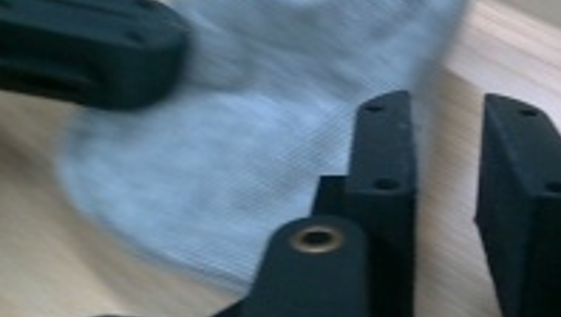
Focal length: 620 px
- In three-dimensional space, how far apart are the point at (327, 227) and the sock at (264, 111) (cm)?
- about 6.9 cm
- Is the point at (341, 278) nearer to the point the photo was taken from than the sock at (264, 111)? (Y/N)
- Y
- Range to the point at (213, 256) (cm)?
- about 12.3 cm
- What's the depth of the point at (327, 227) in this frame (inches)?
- about 2.7 in
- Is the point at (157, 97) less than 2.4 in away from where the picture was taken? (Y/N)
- N
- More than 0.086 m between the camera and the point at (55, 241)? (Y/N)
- Y
